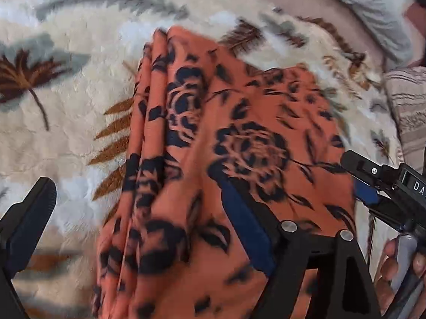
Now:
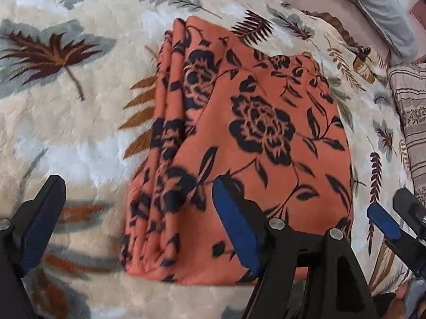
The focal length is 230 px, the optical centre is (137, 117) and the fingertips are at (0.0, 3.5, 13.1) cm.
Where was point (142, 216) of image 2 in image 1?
[112, 272]
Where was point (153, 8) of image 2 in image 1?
[134, 17]
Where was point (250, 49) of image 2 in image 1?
[241, 63]
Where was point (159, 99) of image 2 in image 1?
[135, 128]
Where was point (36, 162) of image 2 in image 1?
out of view
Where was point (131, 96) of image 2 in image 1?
[104, 124]
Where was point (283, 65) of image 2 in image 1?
[278, 80]
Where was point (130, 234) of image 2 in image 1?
[101, 286]
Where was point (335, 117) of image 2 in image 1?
[334, 136]
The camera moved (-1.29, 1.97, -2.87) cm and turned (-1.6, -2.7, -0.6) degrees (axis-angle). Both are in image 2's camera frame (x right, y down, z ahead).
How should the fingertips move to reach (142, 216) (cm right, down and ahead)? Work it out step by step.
In image 1: (112, 272)
Lens distortion: too large to triangulate
Estimated depth ≈ 13.8 cm
Right of the camera ≈ 0.3 cm
Down from the camera ≈ 6.3 cm
Offset = (right, down, depth) − fingertips = (0.3, 6.3, 13.8) − (0.0, 3.5, 13.1) = (0.3, 2.8, 0.7) cm
Between the fingers? no
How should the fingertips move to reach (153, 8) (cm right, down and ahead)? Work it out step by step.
In image 1: (134, 17)
Lens distortion: too large to triangulate
Estimated depth ≈ 30.7 cm
Right of the camera ≈ 2.3 cm
Down from the camera ≈ -15.9 cm
Offset = (right, down, depth) − fingertips = (2.3, -15.9, 30.7) − (0.0, 3.5, 13.1) = (2.3, -19.4, 17.6) cm
Between the fingers? no
